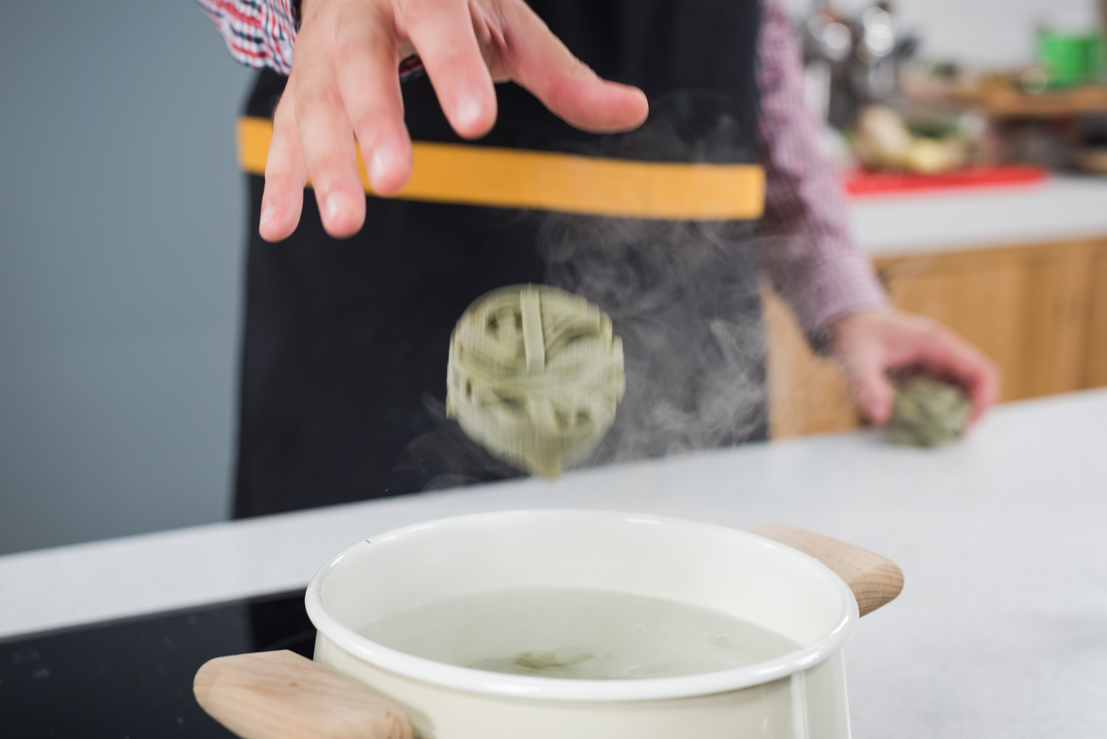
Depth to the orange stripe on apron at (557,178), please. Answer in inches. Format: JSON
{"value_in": 42.1}
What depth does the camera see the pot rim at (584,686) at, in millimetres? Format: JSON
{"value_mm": 511}
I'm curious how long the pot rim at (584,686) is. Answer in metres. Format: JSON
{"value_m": 0.189}
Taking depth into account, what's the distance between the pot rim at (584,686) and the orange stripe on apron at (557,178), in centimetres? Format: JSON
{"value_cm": 61.2}
